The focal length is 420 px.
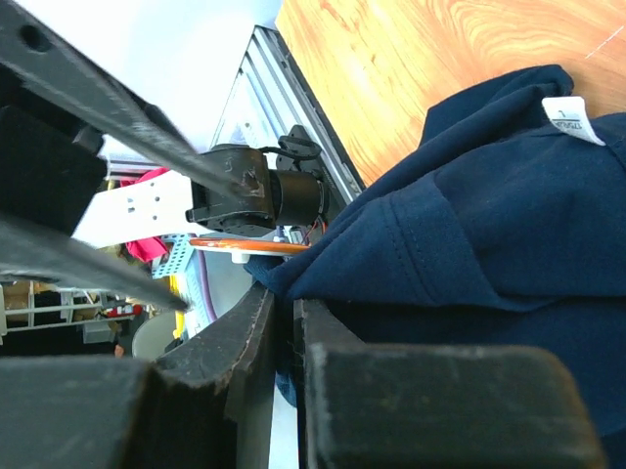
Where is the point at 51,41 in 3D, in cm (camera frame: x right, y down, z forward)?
(-8.2, -6.0, 12.8)

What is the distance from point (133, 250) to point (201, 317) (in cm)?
18.7

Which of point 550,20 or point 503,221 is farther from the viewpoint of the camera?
point 550,20

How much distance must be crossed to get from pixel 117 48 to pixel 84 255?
0.55 metres

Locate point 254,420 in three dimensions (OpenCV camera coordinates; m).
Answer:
(-0.010, 0.032, 0.073)

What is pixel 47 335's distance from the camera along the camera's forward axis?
4135 millimetres

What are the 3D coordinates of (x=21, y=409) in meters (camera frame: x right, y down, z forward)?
(-0.022, 0.013, 0.031)

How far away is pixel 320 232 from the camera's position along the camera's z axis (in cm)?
48.3

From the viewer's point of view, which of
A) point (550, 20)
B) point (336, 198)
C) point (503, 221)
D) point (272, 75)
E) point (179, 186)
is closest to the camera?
point (503, 221)

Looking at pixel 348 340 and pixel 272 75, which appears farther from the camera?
pixel 272 75

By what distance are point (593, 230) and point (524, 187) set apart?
25 mm

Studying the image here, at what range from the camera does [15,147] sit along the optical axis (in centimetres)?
15.0

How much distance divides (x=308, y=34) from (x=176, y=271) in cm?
56.4

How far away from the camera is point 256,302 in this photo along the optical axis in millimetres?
112

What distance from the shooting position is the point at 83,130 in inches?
6.81

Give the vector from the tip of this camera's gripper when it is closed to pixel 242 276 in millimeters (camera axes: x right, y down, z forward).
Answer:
(-103, 49, 515)

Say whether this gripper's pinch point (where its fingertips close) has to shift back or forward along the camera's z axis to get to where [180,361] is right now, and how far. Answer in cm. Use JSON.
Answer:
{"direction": "back", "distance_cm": 7.5}

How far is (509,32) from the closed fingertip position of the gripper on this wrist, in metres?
0.27

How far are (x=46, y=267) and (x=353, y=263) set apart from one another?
0.10 metres

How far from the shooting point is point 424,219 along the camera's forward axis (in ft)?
0.40

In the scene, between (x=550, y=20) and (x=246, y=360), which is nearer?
(x=246, y=360)

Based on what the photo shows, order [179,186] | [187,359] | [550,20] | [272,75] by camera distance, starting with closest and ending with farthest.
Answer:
1. [187,359]
2. [550,20]
3. [179,186]
4. [272,75]

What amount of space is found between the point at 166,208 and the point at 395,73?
253 millimetres

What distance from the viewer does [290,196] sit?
1.455 ft

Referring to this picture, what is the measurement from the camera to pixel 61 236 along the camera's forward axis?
0.14 metres

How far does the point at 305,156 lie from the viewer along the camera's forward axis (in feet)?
1.61

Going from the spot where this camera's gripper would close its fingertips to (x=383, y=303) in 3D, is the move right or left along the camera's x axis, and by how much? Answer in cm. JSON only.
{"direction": "right", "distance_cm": 3.0}
